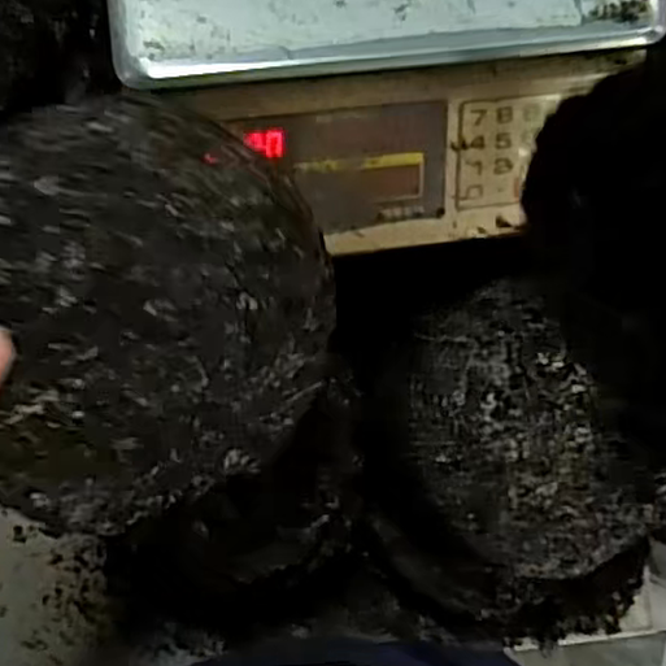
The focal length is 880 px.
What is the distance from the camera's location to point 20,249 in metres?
0.393

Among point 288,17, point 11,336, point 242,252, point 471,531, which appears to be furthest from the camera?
point 471,531

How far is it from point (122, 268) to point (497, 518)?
314mm

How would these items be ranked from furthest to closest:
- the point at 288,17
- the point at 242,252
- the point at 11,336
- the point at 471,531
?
the point at 471,531, the point at 288,17, the point at 242,252, the point at 11,336

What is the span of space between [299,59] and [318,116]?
1.75 inches

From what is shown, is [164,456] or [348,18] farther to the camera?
[348,18]

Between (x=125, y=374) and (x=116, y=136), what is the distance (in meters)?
0.113

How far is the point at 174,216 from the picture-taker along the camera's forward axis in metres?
0.421

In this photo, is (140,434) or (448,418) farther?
(448,418)

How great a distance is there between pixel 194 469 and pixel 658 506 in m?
0.355

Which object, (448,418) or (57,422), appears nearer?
(57,422)

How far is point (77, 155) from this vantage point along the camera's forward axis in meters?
0.400

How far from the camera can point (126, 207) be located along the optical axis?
0.412m

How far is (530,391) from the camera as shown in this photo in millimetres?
615

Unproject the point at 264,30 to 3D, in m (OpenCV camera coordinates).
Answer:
(-0.040, -0.173, 0.499)

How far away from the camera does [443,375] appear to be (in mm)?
600

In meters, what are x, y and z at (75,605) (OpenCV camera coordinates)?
(-0.219, 0.232, 0.740)

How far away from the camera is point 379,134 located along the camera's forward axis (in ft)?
1.810

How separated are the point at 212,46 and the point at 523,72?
192mm

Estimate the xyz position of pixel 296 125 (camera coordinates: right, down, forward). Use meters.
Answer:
(-0.023, -0.129, 0.543)

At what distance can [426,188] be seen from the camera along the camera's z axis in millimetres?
576

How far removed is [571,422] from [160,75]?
358 mm

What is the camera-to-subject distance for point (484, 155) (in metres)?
0.568
